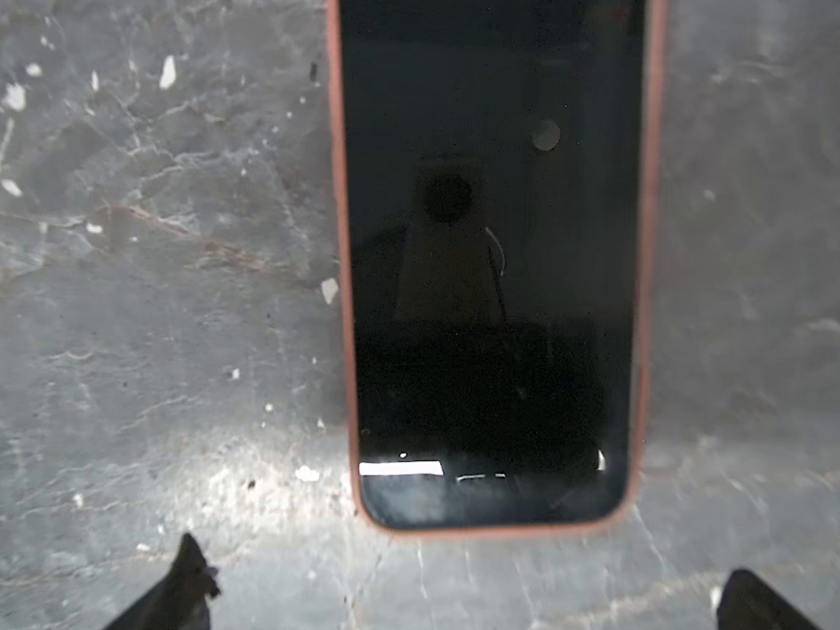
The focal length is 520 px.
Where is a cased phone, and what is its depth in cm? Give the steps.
Pixel: (491, 185)
Opposite edges: (336, 192), (655, 184)
Size in the image = √((655 - 336)² + (192 - 184)²) = 319 px
Actual size ≈ 8.2 cm
Depth = focal length · actual size / size in the image = 520 · 8.2 / 319 = 13.4 cm
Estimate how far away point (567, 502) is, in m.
0.144
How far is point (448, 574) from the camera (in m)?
0.146
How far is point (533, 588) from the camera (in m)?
0.148
